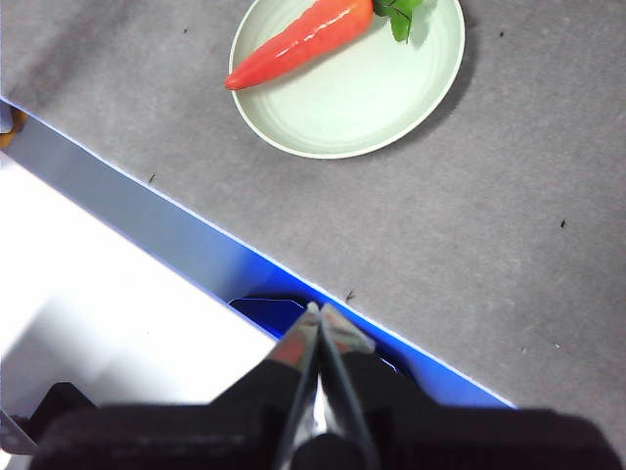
(1) How far from the camera would you say the spot at (x=20, y=178) is, in m? Answer in a sentence.
Solution: The camera's distance to the spot at (x=20, y=178) comes out to 0.451 metres.
(2) How far away does the spot at (x=463, y=83) sit from the point where this was shot, in m? Answer in a sentence.
Solution: The camera sees the spot at (x=463, y=83) at a depth of 0.360 metres.
(3) distance the plate at (x=362, y=92) and the carrot at (x=302, y=38)
[m] Answer in a sentence.
Solution: Taking depth into account, the plate at (x=362, y=92) and the carrot at (x=302, y=38) are 0.067 metres apart.
